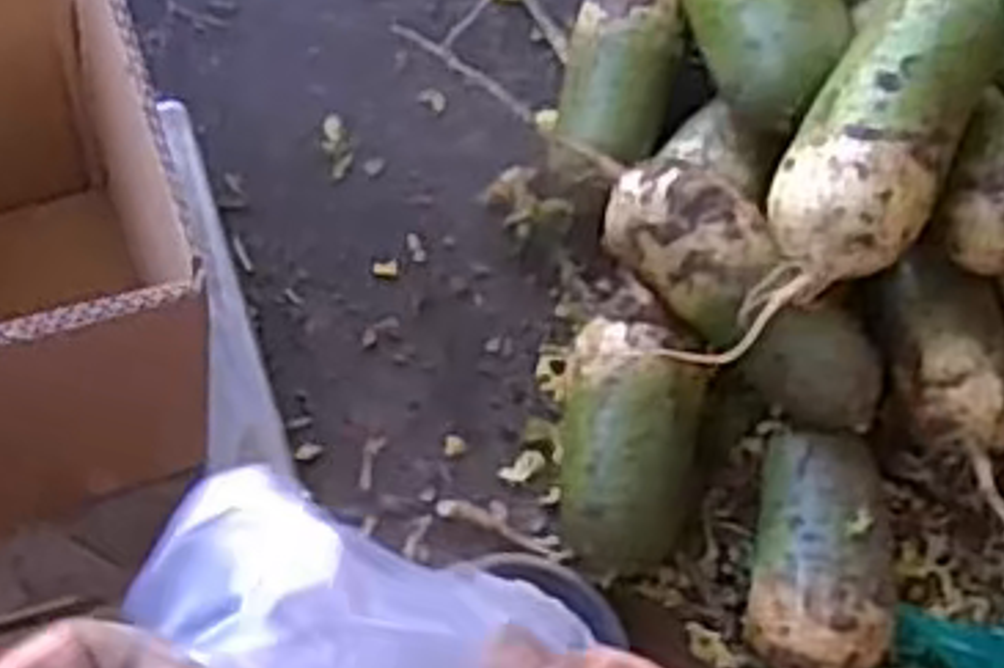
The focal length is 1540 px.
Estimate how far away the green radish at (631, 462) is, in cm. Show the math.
Endpoints: (643, 320), (607, 578)
Real size ≈ 14.0 cm
Apparent size = √((643 − 607)² + (578 − 320)²) = 260 px
Depth = focal length × real size ÷ apparent size = 1540 × 14.0 ÷ 260 = 82.9 cm
